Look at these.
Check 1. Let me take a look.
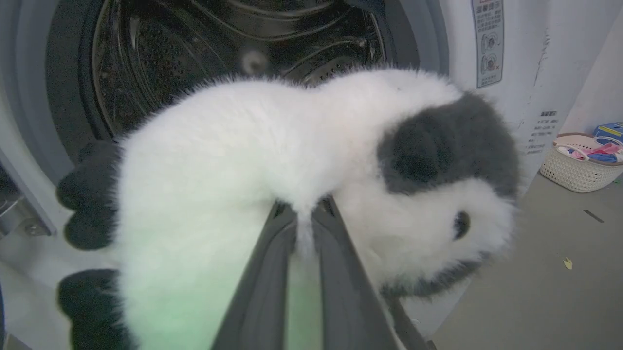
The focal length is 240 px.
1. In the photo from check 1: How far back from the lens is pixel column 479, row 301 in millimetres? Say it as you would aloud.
Five hundred forty-two millimetres
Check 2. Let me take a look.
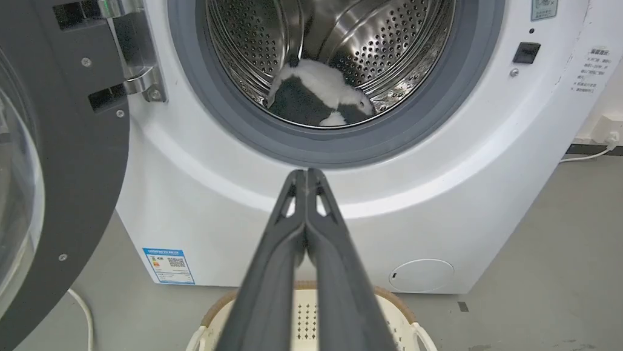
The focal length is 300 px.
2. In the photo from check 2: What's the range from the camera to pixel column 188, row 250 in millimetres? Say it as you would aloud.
Four hundred ninety-six millimetres
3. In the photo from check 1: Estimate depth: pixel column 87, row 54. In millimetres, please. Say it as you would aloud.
Two hundred millimetres
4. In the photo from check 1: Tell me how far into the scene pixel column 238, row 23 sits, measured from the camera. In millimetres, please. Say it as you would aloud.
Four hundred fifty-seven millimetres
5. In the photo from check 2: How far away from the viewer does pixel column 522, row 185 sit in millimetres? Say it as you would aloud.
Three hundred ninety-one millimetres
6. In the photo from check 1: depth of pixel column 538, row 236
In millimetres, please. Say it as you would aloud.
Six hundred ninety-eight millimetres
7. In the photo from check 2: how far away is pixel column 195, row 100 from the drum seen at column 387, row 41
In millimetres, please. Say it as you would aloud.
Four hundred seventy-eight millimetres
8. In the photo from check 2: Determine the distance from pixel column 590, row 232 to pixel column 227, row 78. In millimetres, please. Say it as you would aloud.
Nine hundred thirty-nine millimetres
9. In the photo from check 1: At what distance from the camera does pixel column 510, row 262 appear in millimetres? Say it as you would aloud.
Six hundred twenty-seven millimetres
